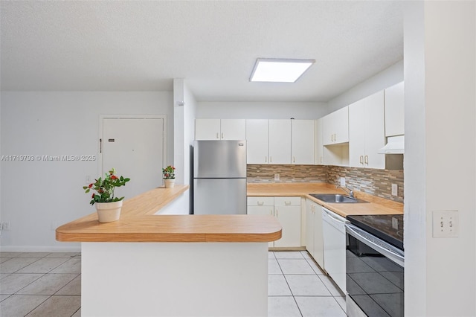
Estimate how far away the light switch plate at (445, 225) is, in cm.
98.2
